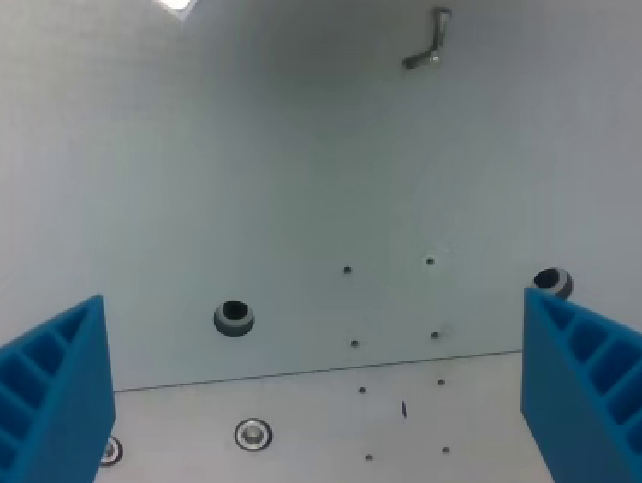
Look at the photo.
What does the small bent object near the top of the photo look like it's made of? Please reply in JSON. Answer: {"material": "metal"}
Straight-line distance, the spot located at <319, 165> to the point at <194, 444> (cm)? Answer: ~14.5 cm
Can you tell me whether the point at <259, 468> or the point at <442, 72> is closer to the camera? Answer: The point at <442, 72>
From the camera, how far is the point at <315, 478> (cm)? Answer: ~48.3 cm
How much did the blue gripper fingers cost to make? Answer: I can't tell from the photo what the blue gripper fingers cost.
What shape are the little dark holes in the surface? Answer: The little dark holes are round.
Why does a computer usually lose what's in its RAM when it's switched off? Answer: Ordinary RAM is volatile, so it needs constant power to hold its data.
